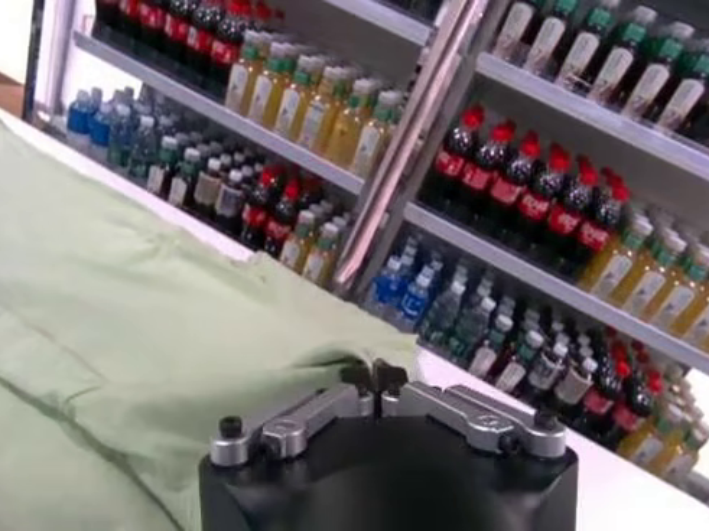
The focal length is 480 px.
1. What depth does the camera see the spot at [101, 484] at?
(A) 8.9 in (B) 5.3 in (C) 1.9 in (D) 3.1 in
A
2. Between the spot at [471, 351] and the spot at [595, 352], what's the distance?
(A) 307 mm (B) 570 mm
A
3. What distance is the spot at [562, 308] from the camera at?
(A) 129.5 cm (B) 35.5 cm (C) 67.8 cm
A
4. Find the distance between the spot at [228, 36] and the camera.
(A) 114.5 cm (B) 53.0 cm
A
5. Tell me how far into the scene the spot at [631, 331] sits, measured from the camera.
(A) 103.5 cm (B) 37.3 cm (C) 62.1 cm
A
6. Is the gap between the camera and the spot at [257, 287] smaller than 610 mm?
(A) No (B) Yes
B
